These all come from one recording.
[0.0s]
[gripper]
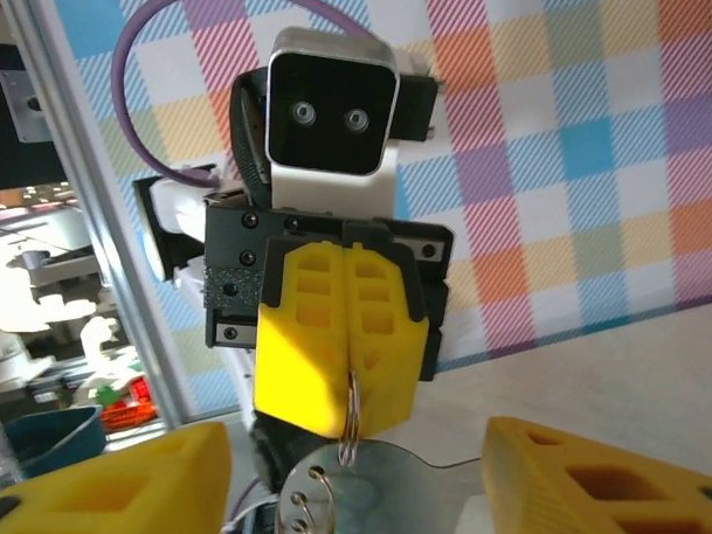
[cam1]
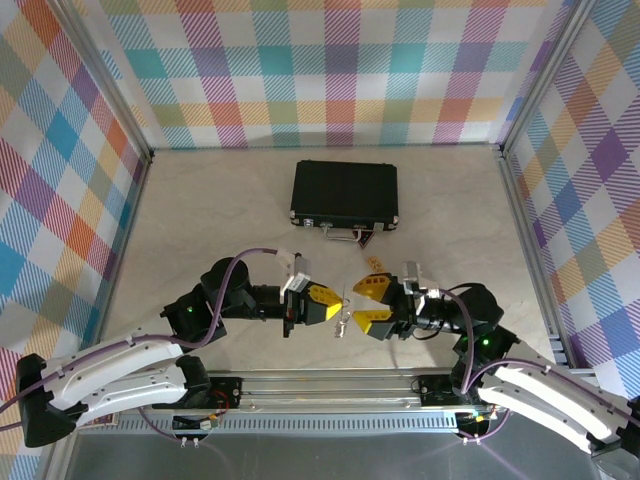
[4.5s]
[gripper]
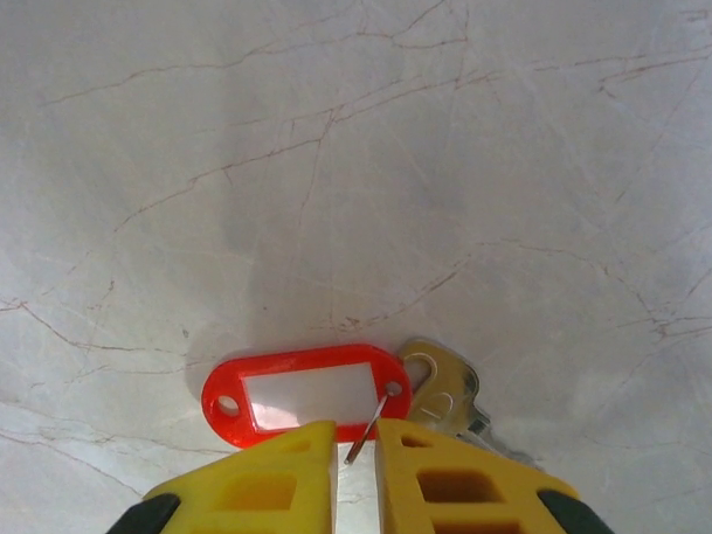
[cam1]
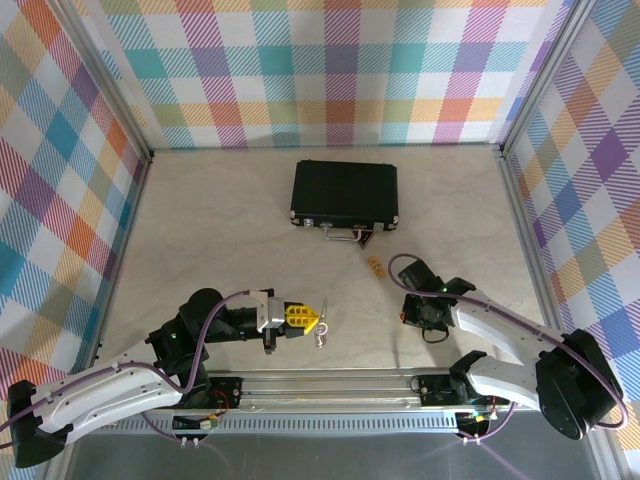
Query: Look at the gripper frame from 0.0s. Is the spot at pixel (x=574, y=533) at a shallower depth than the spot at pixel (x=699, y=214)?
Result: Yep.
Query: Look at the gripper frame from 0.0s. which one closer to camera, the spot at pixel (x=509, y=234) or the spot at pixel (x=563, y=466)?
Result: The spot at pixel (x=563, y=466).
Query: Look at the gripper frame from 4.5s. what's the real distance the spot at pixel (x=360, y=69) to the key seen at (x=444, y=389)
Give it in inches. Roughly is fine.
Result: Roughly 3 inches.
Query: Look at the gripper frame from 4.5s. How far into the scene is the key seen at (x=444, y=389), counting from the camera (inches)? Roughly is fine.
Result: Roughly 4 inches.
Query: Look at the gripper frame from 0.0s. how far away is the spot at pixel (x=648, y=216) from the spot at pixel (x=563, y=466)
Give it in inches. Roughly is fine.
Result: Roughly 34 inches.
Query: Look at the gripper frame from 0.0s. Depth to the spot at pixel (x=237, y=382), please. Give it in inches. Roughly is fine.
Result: Roughly 19 inches.
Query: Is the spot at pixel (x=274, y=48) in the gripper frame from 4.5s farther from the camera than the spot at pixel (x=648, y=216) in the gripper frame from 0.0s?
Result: Nope.
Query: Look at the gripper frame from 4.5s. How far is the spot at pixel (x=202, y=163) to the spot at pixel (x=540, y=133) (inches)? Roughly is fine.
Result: Roughly 3 inches.
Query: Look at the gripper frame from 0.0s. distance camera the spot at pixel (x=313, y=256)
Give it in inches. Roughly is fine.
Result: Roughly 6 inches.
